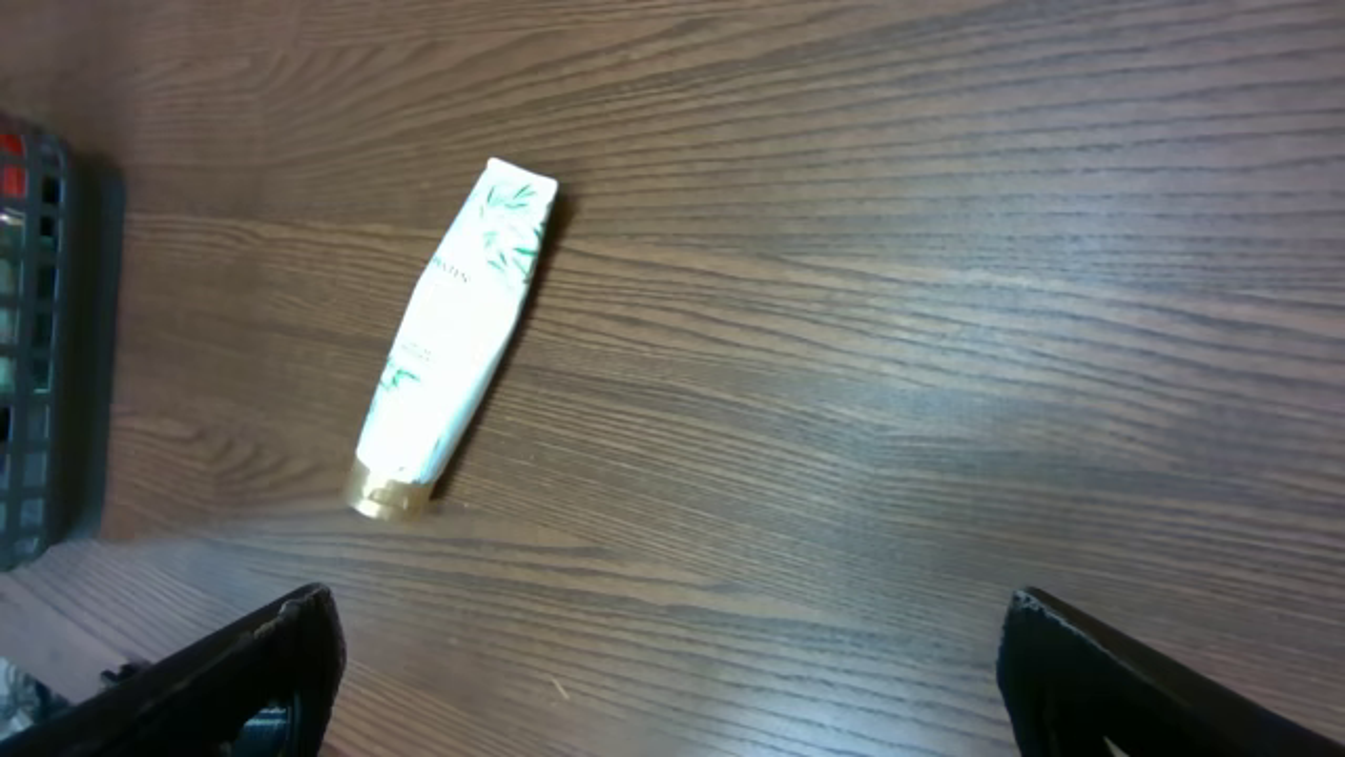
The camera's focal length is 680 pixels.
physical length of the tube: 0.211m
camera range to the tube: 0.375m
